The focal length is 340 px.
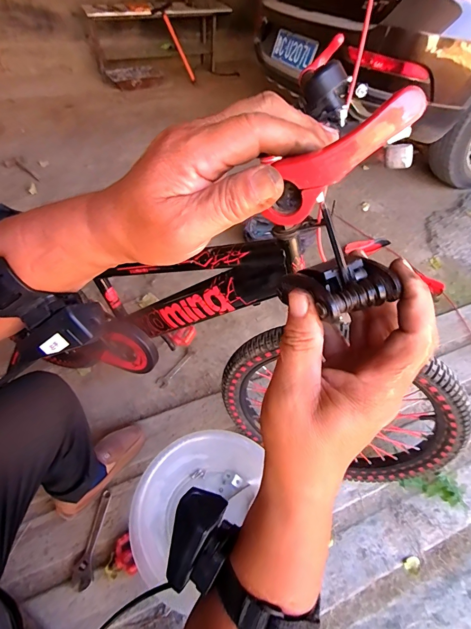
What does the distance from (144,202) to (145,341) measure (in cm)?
65.3

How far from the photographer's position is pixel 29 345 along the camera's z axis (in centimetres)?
27.2

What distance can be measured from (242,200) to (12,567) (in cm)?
95.7

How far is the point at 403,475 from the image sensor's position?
771mm

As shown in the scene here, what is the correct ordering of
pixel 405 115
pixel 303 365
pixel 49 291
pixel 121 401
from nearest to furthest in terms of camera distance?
1. pixel 405 115
2. pixel 303 365
3. pixel 49 291
4. pixel 121 401

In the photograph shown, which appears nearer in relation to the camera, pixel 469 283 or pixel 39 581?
pixel 39 581

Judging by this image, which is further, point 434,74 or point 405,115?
point 434,74

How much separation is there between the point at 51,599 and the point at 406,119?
979 millimetres

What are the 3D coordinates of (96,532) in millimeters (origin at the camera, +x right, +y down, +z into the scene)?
(-319, 501, 783)

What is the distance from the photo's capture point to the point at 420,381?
0.56m

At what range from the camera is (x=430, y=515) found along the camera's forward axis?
83.7 centimetres

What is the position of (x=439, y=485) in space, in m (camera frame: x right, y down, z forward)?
(0.510, 0.426, 0.852)

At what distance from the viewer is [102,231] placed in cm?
21.3

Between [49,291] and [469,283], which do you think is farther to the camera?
[469,283]

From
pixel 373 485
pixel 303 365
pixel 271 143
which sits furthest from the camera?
pixel 373 485

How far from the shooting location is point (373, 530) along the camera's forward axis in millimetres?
813

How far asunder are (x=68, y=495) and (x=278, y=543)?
0.67m

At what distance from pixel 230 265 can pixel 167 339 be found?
47.2 cm

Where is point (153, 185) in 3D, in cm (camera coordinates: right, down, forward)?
(-4.4, -7.0, 18.5)

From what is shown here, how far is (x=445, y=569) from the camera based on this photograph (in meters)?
0.76

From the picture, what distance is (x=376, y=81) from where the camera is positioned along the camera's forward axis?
1558 millimetres

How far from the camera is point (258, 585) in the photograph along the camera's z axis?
208 millimetres

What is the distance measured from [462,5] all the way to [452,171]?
0.69 metres
